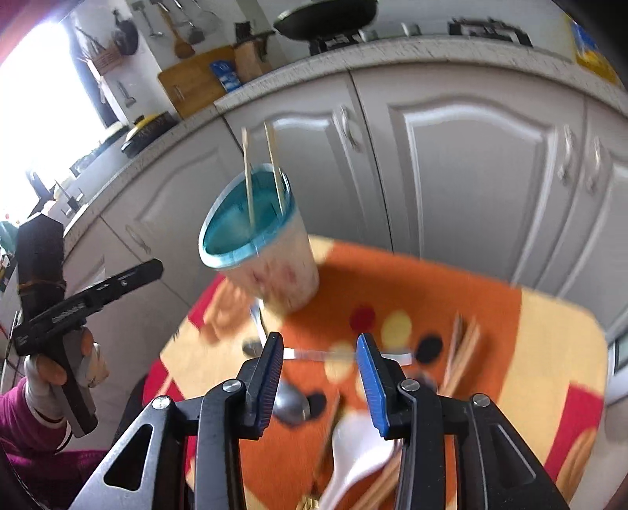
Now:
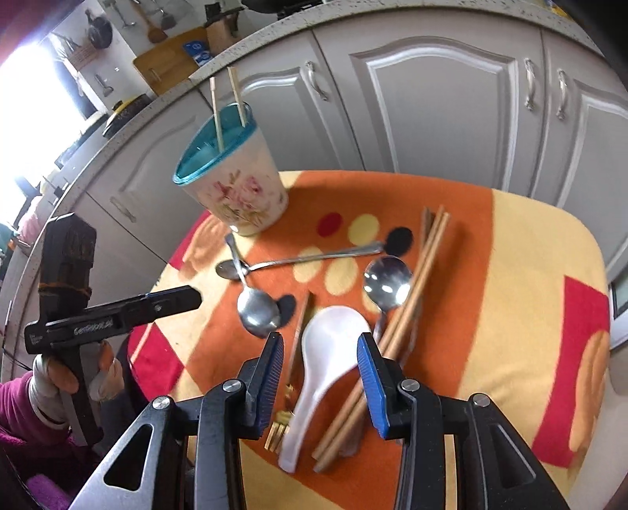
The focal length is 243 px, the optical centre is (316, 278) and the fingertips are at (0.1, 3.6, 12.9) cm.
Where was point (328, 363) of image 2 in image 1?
[355, 460]
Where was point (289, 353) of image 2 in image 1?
[319, 446]
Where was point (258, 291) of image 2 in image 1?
[287, 381]
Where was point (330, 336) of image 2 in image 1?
[359, 438]
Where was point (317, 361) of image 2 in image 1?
[345, 458]
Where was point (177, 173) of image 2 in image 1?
[205, 241]
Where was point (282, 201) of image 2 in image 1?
[313, 281]
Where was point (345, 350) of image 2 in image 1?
[371, 451]
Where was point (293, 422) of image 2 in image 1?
[321, 504]
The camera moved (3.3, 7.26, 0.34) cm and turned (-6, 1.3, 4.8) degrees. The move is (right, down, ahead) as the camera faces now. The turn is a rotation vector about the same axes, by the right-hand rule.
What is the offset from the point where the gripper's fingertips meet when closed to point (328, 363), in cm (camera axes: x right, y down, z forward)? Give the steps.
In image 1: (355, 460)
Lens distortion: too large to triangulate
Depth by eye ~ 17.7 cm
Right of the camera ~ 0.9 cm
Down from the camera ~ 6.5 cm
Offset = (right, down, depth) - fingertips = (0.9, 6.5, 17.7) - (0.1, 3.6, 12.9) = (0.8, 2.9, 4.8) cm
Between the fingers? no
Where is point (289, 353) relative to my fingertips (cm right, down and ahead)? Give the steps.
In image 1: (319, 446)
Lens distortion: too large to triangulate
Depth by eye ~ 20.1 cm
Right of the camera ~ -2.3 cm
Down from the camera ~ 6.4 cm
Offset = (right, down, depth) - fingertips = (-2.3, 6.4, 20.1) - (0.1, 3.6, 12.9) = (-2.4, 2.8, 7.2) cm
Between the fingers? no
